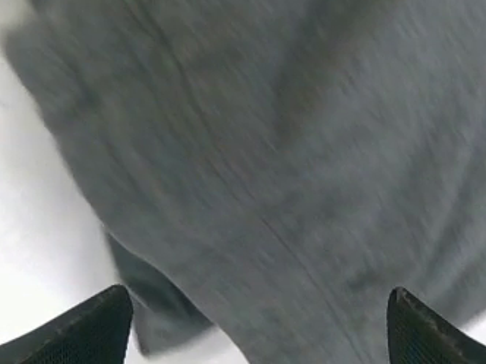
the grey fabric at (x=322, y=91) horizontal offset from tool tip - 0.8 inches right.
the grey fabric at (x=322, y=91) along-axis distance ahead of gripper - 3.3 inches.
